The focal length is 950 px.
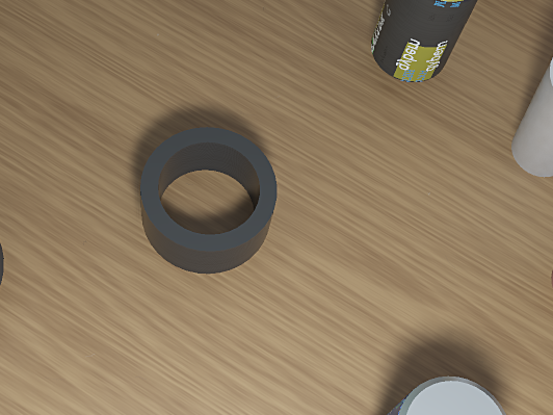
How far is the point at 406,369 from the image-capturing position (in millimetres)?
719

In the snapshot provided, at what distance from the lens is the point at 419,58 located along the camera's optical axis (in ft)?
2.572

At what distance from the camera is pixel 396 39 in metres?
0.775

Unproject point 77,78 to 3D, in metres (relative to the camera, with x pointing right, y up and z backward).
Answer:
(-0.165, 0.107, -0.789)

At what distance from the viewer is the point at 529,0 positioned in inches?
34.44

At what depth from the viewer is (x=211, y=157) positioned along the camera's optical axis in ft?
2.453

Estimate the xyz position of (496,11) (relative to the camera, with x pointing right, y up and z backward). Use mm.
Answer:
(199, 177, -865)

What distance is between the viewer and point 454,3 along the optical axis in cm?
71.7

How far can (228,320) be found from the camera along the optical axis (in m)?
0.719

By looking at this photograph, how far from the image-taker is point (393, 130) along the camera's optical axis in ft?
2.634

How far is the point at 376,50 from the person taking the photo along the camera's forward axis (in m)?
0.812
